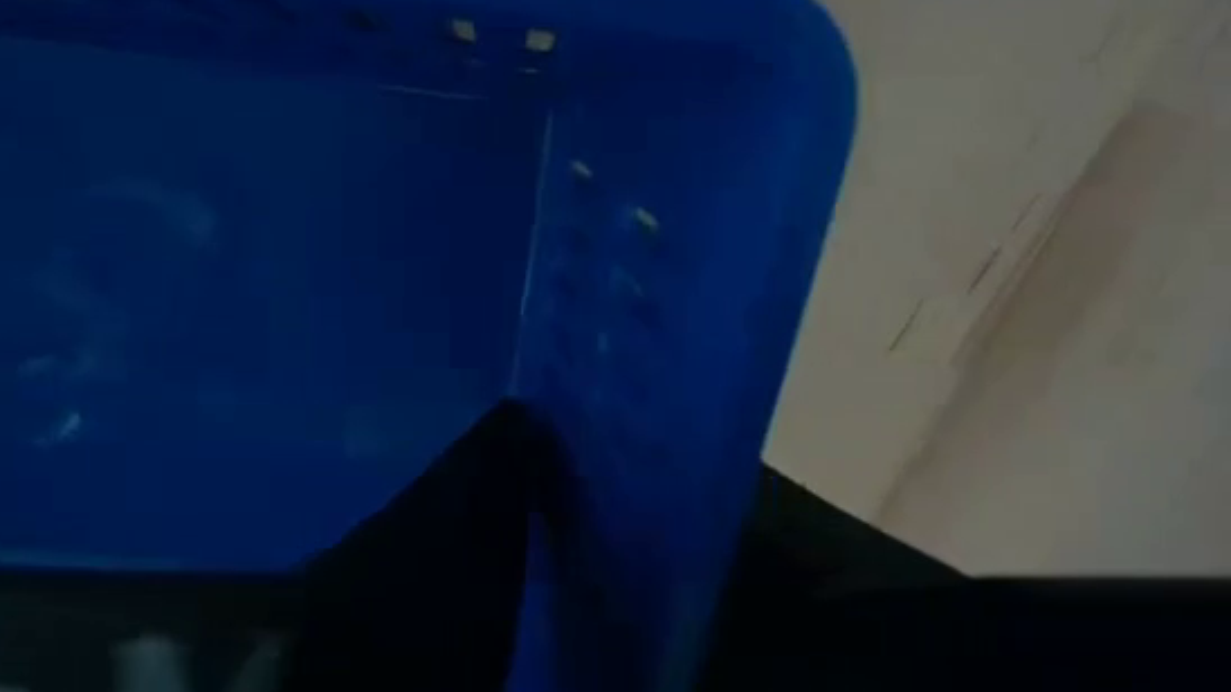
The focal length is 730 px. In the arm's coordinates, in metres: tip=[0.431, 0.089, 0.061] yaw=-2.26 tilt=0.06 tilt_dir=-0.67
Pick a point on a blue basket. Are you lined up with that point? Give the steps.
Blue basket: pixel (365, 180)
Spot straight below the gripper: (593, 439)
Offset right in the picture ≈ -0.039 m
Offset up in the picture ≈ 0.035 m
Picture right, in the arm's axes = (cos(yaw), sin(yaw)) = (cos(-2.26), sin(-2.26)) = (-0.636, -0.772)
Picture up, in the arm's axes = (-sin(yaw), cos(yaw)) = (0.772, -0.636)
Move = offset right × picture right + offset up × picture up = -0.039 × (-0.636, -0.772) + 0.035 × (0.772, -0.636) = (0.052, 0.008) m
Goal = tip + move = (0.431, 0.089) + (0.052, 0.008) = (0.483, 0.097) m
Distance to move = √(0.052² + 0.008²) = 0.053 m
Lined up (within 0.02 m)? 0.053 ≥ 0.02, so no
